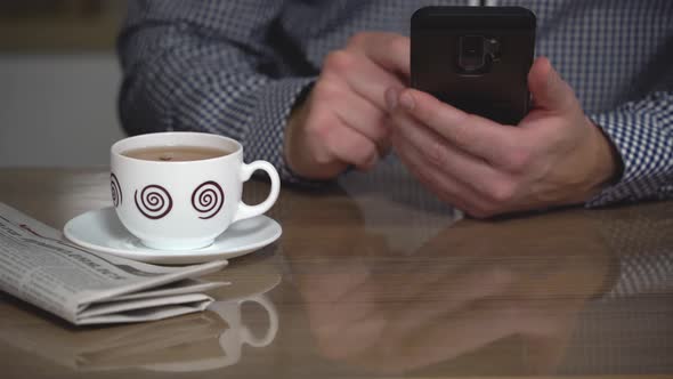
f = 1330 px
Find the distance between the black smartphone at (475, 58) and the camera.
A) 3.481 metres B) 1.735 metres C) 0.865 metres D) 0.431 metres
Answer: C
Does the point at (355, 160) appear closer to the camera than the point at (596, 253) in this picture?
A) No B) Yes
Answer: A
What's the distance from my viewpoint to the white teacup at (183, 188)?
A) 1.172 metres B) 1.735 metres C) 0.791 metres
Answer: C
Compare the depth of the point at (640, 23) and the white saucer at (131, 247); which is closer to the camera?
A) the white saucer at (131, 247) B) the point at (640, 23)
Answer: A
